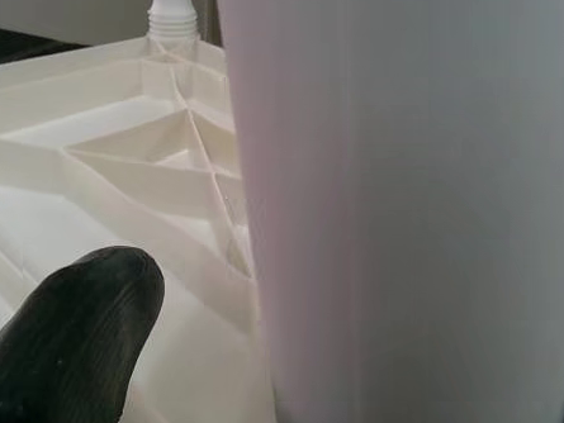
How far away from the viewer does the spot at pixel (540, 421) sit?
6.1 centimeters.
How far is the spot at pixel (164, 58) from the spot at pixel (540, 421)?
41.9 centimeters.
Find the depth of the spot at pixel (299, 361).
5.8 centimeters.
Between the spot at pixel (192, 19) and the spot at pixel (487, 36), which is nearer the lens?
The spot at pixel (487, 36).
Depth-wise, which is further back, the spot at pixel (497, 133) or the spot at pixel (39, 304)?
The spot at pixel (39, 304).
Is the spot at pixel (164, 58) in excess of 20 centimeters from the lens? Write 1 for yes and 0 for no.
1
